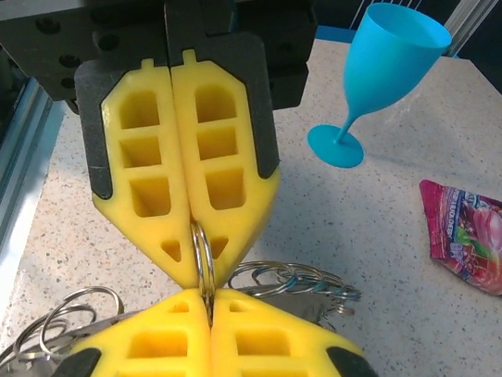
Scanning upward from the bottom edge of the image, which of the blue goblet or the candy packet at column 463, row 219 do you hit first?
=> the candy packet
Treated as a south-up map, would the candy packet at column 463, row 219 lie to the north of the blue goblet?
=> yes
